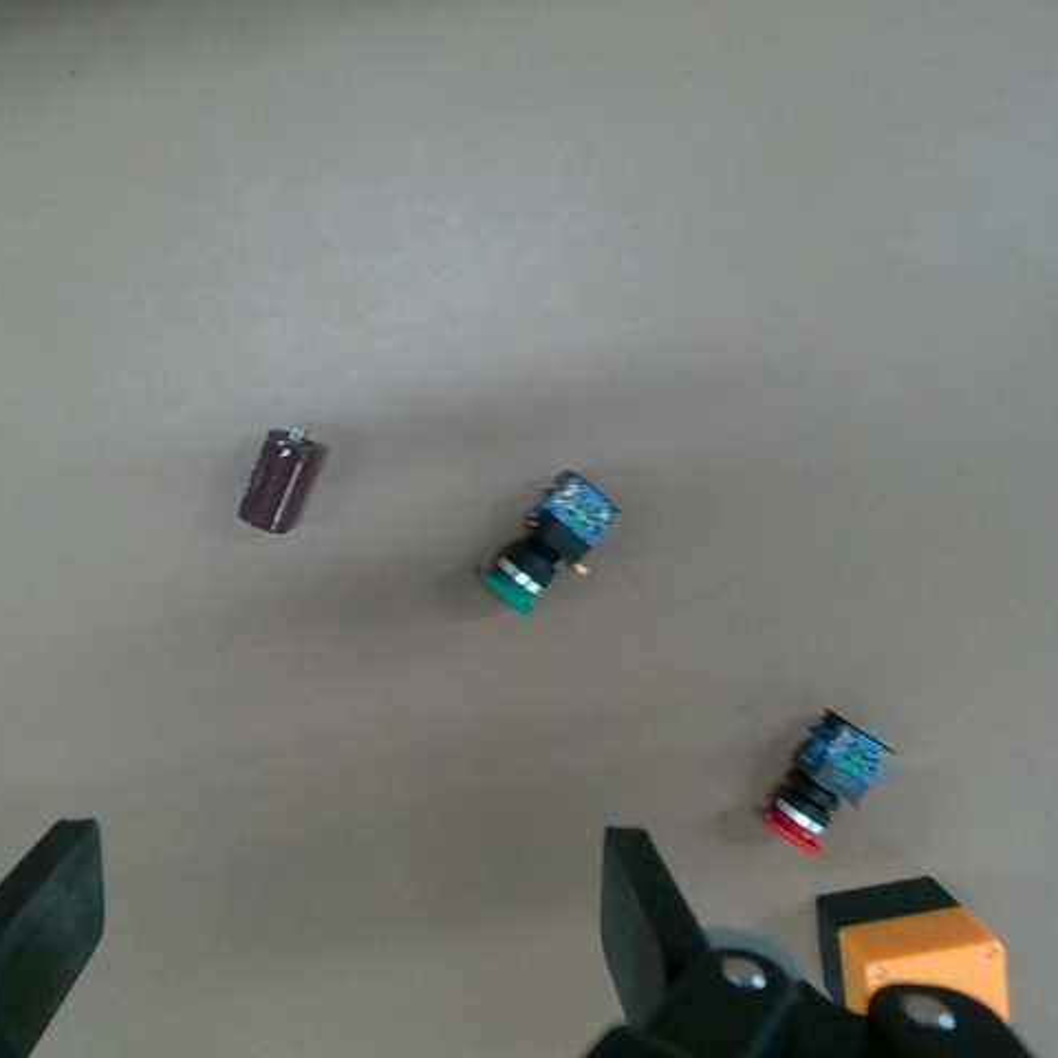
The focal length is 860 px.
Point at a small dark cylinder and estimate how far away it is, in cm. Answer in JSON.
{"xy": [283, 481], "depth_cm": 45.9}
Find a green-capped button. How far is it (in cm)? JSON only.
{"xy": [547, 549], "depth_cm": 46.9}
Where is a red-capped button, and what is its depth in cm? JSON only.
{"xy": [825, 776], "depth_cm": 49.1}
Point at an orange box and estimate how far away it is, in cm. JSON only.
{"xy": [911, 955], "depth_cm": 47.6}
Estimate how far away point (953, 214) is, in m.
0.454
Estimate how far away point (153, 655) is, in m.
0.502
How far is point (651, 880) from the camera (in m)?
0.126
